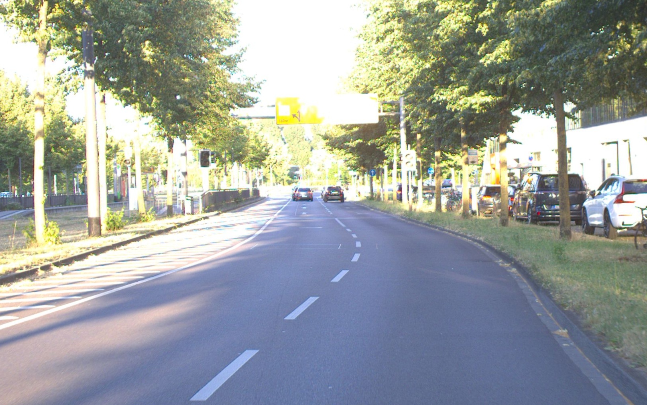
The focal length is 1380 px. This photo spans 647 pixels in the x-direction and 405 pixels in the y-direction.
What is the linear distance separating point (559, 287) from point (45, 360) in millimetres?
7948

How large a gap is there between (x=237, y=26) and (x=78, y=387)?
40612 mm

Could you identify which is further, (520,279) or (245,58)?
(245,58)

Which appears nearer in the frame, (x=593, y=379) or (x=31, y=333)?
(x=593, y=379)

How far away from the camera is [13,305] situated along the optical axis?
16734 mm

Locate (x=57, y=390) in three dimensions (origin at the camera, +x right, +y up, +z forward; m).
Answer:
(-1.92, -1.35, 9.94)

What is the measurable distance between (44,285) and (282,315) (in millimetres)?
5369

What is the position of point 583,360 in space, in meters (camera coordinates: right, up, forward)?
(2.19, -1.32, 11.57)

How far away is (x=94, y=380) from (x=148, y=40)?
29083 mm

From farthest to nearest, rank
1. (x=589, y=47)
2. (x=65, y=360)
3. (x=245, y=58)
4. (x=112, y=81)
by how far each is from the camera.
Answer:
(x=245, y=58) → (x=112, y=81) → (x=589, y=47) → (x=65, y=360)

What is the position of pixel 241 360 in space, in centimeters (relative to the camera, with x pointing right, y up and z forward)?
(-69, -132, 1161)

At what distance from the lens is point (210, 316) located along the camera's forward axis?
15.2 m

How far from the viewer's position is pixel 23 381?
10.4 m

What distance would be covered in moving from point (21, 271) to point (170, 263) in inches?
175

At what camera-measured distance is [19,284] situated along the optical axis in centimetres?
1981

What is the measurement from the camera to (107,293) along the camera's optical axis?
719 inches

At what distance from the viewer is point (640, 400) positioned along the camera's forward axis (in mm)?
9448

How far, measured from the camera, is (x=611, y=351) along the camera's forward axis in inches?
436

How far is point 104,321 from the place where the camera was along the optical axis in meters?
14.7

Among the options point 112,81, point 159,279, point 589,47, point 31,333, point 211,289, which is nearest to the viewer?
point 31,333

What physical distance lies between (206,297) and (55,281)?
3836mm

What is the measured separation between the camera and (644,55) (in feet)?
77.2
